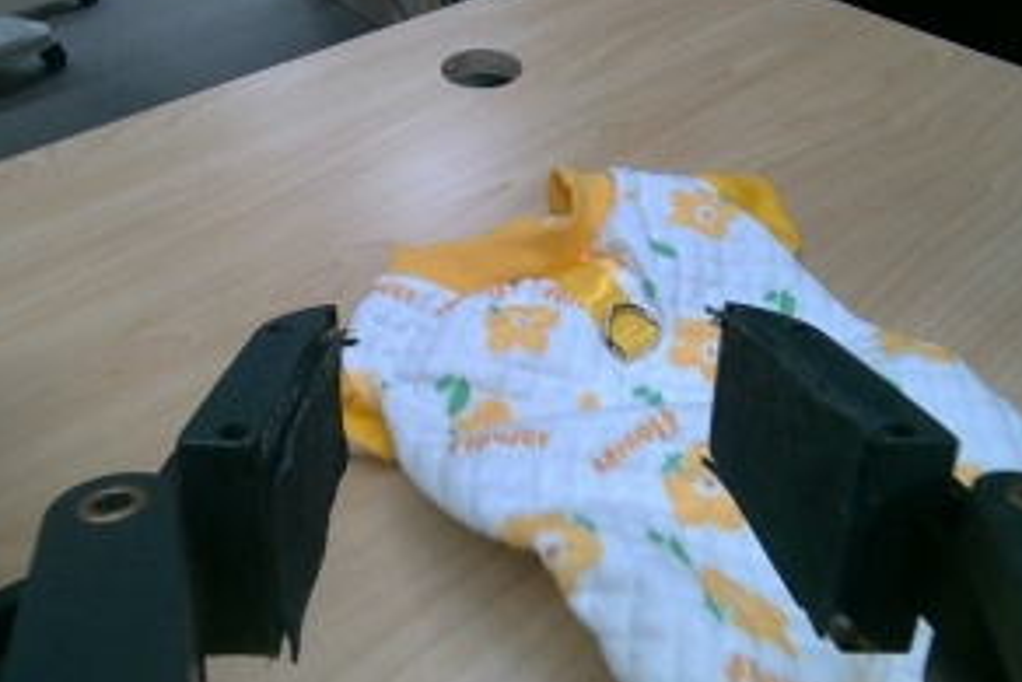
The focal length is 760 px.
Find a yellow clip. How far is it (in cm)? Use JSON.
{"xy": [624, 320], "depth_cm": 28.6}
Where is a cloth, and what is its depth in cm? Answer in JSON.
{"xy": [547, 435], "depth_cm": 24.1}
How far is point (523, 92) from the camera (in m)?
0.441
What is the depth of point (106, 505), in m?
0.067
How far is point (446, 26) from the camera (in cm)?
50.5
